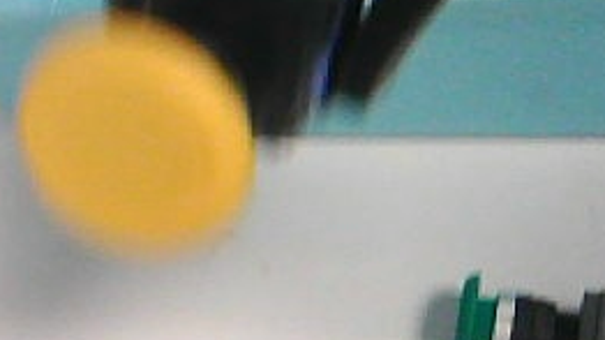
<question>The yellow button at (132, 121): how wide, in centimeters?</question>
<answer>Around 4.0 cm.</answer>
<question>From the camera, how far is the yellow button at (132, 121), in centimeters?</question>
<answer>Around 18.6 cm.</answer>
